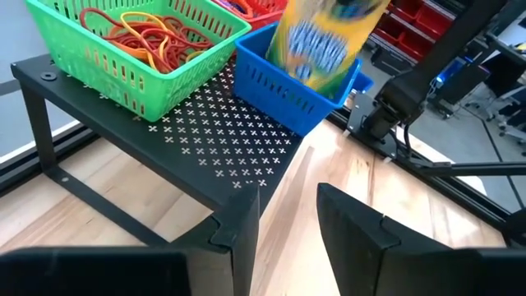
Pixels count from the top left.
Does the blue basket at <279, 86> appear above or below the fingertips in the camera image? above
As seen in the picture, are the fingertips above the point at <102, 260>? yes
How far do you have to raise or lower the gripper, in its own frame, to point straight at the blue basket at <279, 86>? up 27 millimeters
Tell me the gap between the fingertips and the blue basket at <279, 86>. 158 millimeters
